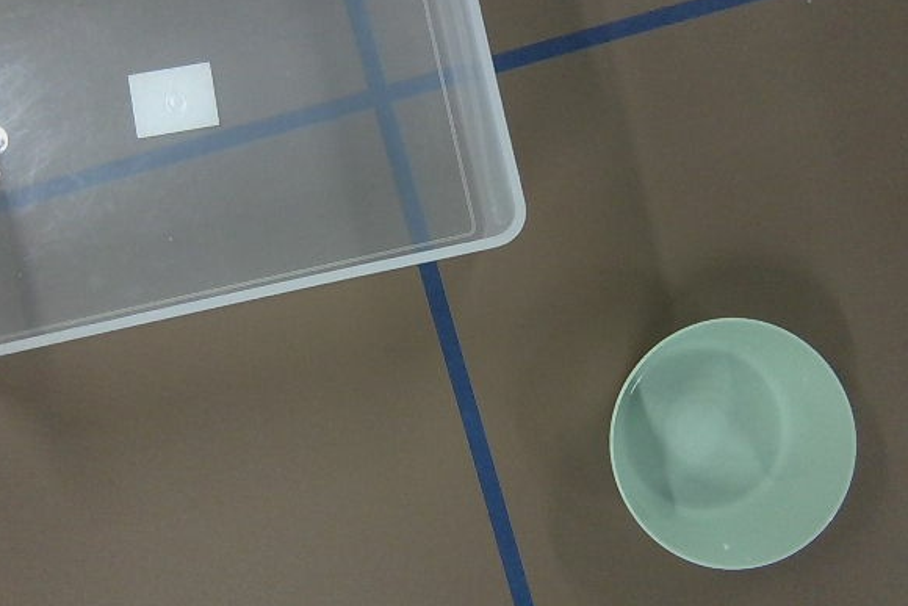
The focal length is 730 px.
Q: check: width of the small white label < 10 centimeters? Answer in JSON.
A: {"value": true}
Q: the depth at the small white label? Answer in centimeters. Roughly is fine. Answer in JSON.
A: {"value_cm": 40}
